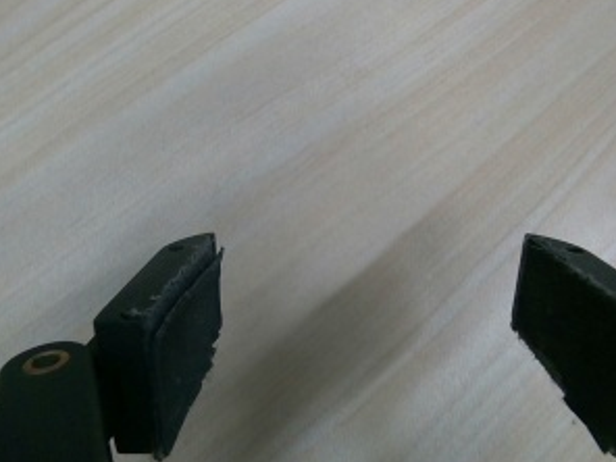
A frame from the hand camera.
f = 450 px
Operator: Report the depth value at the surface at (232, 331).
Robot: approx. 126mm
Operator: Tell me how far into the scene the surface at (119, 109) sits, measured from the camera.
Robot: approx. 136mm
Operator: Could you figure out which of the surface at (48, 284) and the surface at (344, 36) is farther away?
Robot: the surface at (344, 36)
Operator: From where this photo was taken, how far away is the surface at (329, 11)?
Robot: approx. 148mm
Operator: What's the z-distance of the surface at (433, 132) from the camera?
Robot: approx. 143mm
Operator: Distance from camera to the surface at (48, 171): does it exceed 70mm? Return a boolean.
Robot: true
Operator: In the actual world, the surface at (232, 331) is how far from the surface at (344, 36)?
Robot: approx. 99mm
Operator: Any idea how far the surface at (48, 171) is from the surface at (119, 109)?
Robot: approx. 27mm
